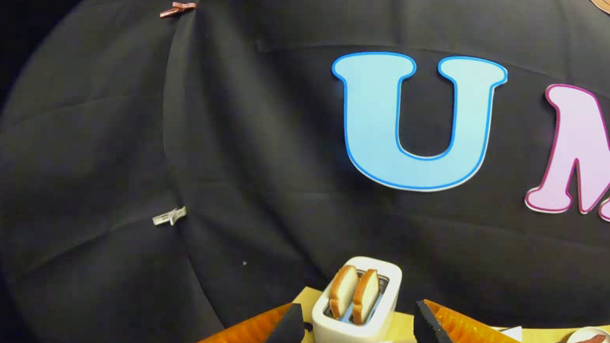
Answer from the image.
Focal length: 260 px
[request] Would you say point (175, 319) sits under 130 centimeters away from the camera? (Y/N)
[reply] Y.
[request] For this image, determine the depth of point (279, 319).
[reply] In this image, the depth of point (279, 319) is roughly 12.4 centimeters.
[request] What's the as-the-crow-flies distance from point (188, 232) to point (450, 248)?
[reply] The direct distance between point (188, 232) and point (450, 248) works out to 73.8 centimeters.
